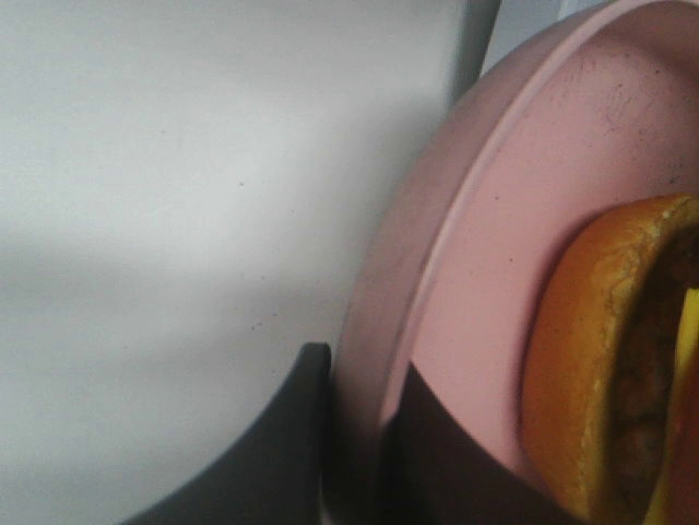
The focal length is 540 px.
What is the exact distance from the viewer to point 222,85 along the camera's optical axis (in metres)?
0.171

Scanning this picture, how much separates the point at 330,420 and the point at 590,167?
0.098 metres

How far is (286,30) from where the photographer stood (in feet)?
0.590

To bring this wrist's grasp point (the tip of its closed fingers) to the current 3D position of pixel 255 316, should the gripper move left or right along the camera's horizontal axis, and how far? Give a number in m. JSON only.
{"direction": "left", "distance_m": 0.033}

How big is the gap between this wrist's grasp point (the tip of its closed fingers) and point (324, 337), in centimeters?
8.7

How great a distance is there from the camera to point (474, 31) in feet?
0.729

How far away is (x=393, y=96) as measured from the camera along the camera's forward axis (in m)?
0.206

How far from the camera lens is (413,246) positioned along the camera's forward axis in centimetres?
8.6

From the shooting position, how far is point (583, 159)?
143mm

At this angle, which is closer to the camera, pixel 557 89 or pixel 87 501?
pixel 557 89

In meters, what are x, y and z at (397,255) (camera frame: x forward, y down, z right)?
(0.089, 0.002, 0.008)

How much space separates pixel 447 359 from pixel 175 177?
9.7 centimetres

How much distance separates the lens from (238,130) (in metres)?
0.176

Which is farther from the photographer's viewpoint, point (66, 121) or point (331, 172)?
point (331, 172)

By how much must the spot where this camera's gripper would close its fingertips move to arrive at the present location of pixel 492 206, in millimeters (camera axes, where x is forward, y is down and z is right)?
(10, -40, 34)

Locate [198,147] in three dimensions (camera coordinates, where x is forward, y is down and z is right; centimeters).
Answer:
(16.9, -2.9, -4.7)

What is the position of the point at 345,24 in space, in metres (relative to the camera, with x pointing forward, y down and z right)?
(0.192, -0.076, -0.002)

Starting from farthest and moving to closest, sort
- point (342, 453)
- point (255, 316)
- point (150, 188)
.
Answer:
point (255, 316) > point (150, 188) > point (342, 453)

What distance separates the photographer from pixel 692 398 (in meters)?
0.123

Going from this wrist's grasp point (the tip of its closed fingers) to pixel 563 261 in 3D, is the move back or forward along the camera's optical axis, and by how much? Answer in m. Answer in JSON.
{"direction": "forward", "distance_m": 0.026}

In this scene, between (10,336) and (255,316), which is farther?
(255,316)

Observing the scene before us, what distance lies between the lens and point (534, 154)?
0.438 ft

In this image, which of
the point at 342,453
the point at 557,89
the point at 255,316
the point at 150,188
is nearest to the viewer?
the point at 342,453

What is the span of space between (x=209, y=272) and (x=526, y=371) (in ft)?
0.331

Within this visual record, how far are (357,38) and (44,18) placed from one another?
0.322ft

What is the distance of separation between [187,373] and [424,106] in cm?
13.1

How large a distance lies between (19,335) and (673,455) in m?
0.166
